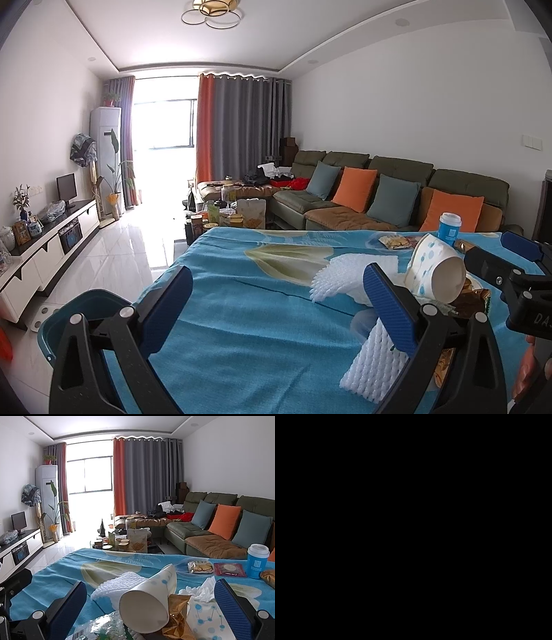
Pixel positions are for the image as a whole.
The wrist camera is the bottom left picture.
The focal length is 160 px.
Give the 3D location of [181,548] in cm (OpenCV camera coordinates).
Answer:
(54.2, 25.3, 188.5)

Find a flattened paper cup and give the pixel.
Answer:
(210,620)

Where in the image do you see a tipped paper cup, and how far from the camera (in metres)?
(148, 604), 0.142 metres

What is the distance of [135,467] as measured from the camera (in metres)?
3.570

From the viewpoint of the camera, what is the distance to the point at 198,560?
392mm

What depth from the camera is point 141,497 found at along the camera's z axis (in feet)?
12.256

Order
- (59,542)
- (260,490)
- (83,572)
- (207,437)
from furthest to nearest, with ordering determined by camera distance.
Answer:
(59,542)
(207,437)
(260,490)
(83,572)

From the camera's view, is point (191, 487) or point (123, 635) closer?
point (123, 635)

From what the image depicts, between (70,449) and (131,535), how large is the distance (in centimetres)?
345.2

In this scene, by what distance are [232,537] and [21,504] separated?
3.478 meters

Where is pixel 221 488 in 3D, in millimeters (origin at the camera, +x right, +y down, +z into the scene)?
(1349, -667, 2246)

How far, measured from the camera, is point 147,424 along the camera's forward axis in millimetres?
2833

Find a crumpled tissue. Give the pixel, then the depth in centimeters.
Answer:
(207, 589), 21.7 centimeters

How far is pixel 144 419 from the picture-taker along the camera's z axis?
2.523 metres

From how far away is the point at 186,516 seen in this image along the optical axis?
2.472 metres

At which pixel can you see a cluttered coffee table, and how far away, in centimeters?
[128,540], 118.7 centimeters

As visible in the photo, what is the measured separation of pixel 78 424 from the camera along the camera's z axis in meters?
2.470

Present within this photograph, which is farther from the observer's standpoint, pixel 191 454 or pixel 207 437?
pixel 191 454

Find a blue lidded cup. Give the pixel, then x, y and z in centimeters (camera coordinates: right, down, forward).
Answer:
(257, 561), at (27.2, 7.2, 27.5)

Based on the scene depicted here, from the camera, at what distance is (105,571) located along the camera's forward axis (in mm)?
361

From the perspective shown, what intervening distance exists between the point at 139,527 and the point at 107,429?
2.386m

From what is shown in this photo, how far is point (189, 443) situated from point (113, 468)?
1.892 m
